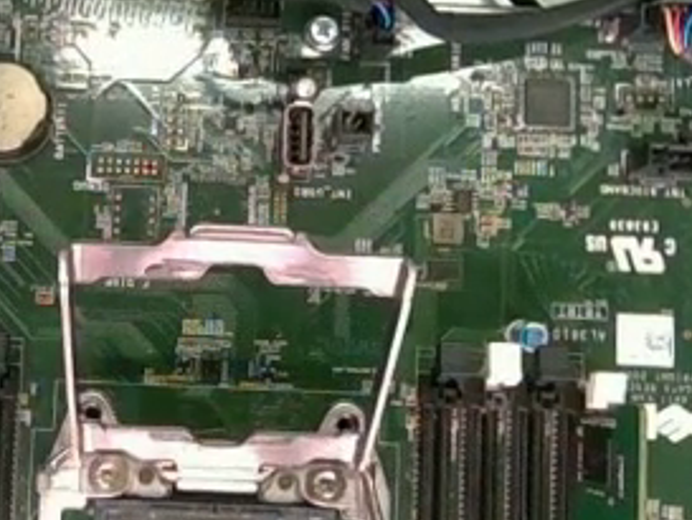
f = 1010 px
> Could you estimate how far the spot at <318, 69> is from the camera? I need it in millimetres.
The estimated depth of the spot at <318, 69> from the camera is 231 mm.
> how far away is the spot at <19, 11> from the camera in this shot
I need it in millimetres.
The spot at <19, 11> lies at roughly 221 mm from the camera.
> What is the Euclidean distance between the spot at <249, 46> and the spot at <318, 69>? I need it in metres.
A straight line from the spot at <249, 46> to the spot at <318, 69> would be 0.016 m long.
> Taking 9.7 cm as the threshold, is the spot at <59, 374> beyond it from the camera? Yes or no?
yes
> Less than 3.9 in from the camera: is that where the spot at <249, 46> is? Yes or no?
no
